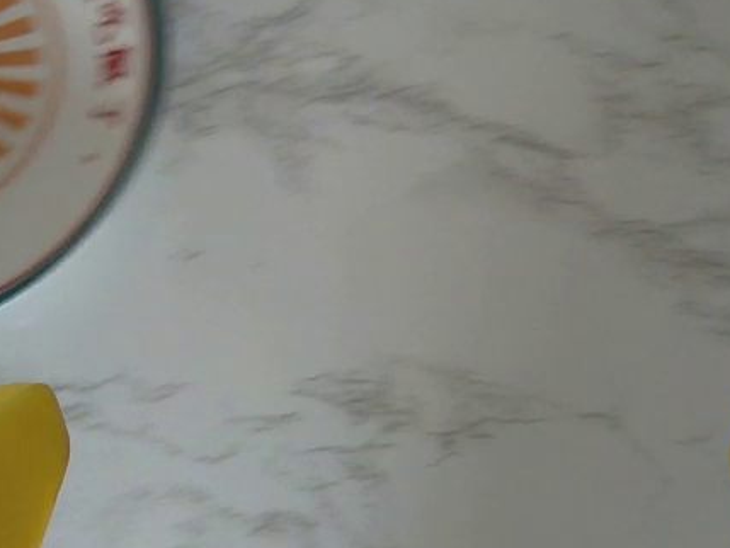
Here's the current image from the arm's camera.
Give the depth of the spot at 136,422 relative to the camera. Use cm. 26.1 centimeters
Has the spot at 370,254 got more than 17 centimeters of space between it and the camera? yes
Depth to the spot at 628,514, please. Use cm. 27.0 centimeters
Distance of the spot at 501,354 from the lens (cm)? 27.0 centimeters
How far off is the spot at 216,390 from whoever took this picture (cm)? 26.4 centimeters
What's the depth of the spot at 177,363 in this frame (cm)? 26.3 centimeters
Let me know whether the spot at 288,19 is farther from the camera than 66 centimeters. no
